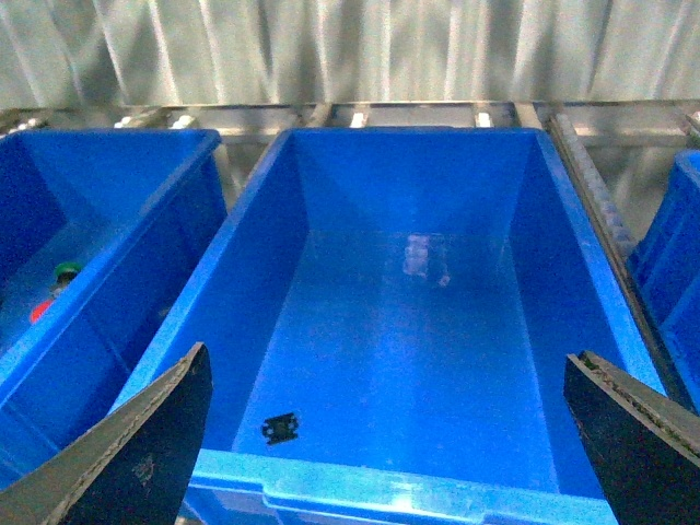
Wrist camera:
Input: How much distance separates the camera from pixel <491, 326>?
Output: I'd say 0.55 meters.
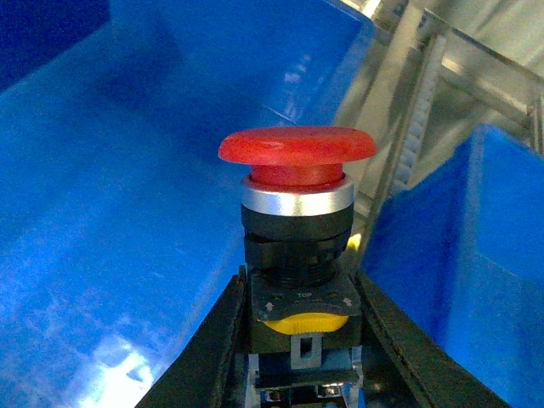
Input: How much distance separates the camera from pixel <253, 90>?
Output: I'd say 0.50 meters.
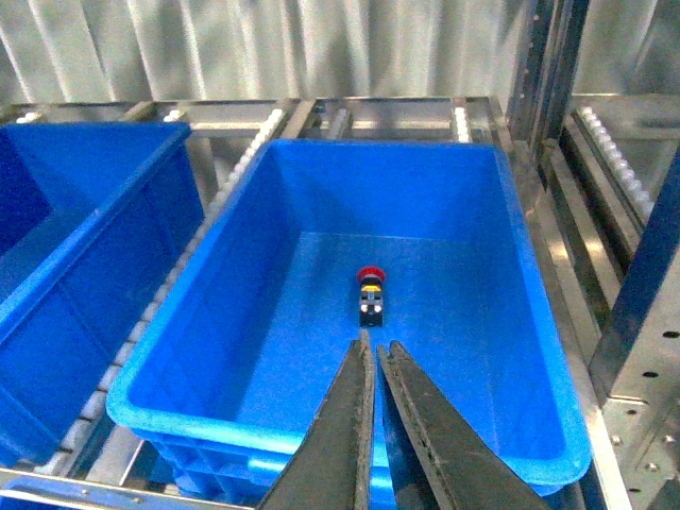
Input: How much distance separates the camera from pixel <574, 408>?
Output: I'd say 0.29 meters.
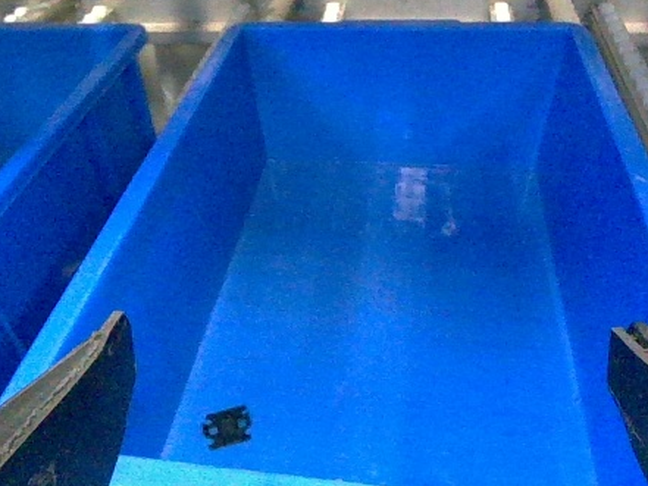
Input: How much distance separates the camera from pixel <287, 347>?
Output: I'd say 0.52 meters.
